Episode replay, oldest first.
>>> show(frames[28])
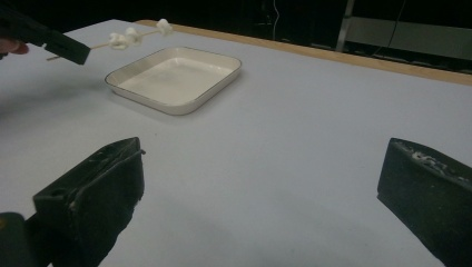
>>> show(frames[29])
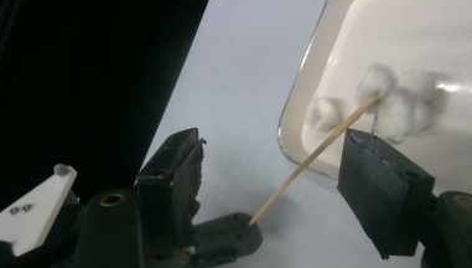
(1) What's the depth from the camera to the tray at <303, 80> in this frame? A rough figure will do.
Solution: 20 cm.
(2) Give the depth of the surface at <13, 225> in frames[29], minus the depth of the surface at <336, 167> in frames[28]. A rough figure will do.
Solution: -7 cm.
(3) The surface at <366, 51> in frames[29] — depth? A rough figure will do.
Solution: 18 cm.
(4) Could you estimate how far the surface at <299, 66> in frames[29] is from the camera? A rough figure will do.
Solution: 23 cm.
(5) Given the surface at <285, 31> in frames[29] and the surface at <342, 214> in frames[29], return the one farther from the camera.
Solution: The surface at <285, 31> in frames[29].
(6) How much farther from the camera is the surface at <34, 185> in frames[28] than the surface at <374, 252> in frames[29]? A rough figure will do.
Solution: 7 cm.
